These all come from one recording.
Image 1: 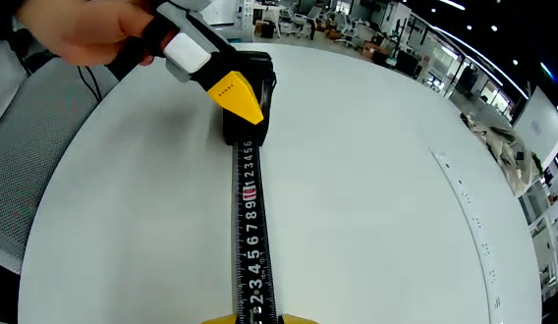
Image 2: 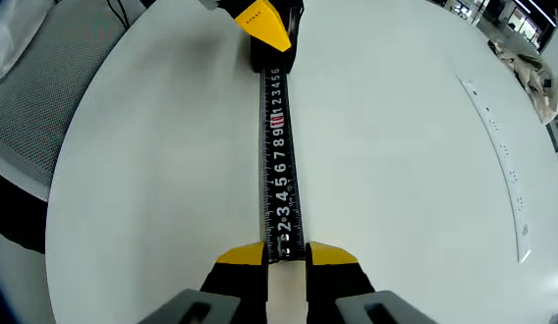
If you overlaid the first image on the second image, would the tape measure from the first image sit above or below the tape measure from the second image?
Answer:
below
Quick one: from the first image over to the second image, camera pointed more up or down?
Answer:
down
